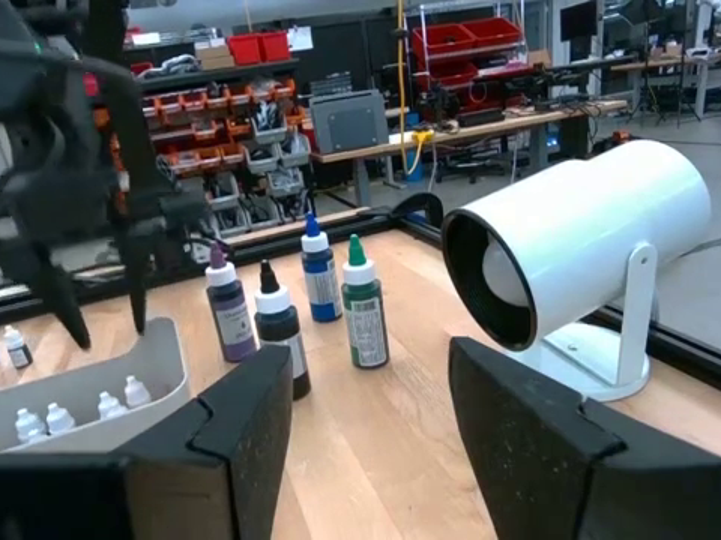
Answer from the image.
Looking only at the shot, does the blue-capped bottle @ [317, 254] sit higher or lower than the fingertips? Higher
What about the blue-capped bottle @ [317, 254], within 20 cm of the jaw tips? No
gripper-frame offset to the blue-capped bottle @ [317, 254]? Left: 1.9 cm, down: 10.7 cm, forward: 39.0 cm
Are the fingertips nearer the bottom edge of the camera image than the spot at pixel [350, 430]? No
